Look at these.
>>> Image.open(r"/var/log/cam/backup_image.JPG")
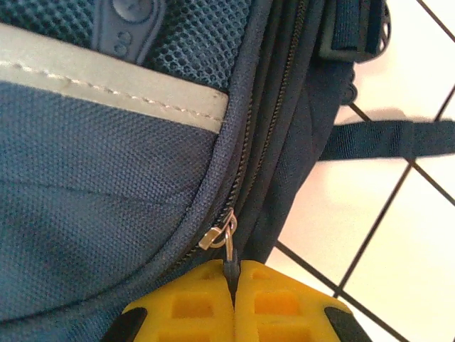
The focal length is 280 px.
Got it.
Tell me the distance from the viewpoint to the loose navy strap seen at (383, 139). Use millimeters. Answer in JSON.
{"value_mm": 175}
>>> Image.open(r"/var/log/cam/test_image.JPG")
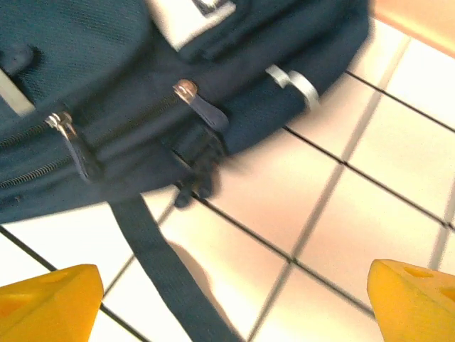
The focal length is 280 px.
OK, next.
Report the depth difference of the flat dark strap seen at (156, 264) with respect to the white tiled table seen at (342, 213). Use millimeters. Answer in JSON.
{"value_mm": -31}
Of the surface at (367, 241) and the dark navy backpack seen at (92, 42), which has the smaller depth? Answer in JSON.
{"value": "dark navy backpack seen at (92, 42)"}
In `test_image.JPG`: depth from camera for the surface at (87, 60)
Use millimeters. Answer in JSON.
{"value_mm": 163}
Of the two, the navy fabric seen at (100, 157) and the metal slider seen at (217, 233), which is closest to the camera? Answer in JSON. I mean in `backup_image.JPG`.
{"value": "navy fabric"}
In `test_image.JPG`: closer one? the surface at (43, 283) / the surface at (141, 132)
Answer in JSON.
{"value": "surface at (43, 283)"}
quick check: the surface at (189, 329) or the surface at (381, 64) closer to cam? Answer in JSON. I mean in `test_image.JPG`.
{"value": "surface at (189, 329)"}
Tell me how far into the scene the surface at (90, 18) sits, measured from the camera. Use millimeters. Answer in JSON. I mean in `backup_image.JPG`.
{"value_mm": 59}
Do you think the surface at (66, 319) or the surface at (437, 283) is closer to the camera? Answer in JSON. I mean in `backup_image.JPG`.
{"value": "surface at (66, 319)"}
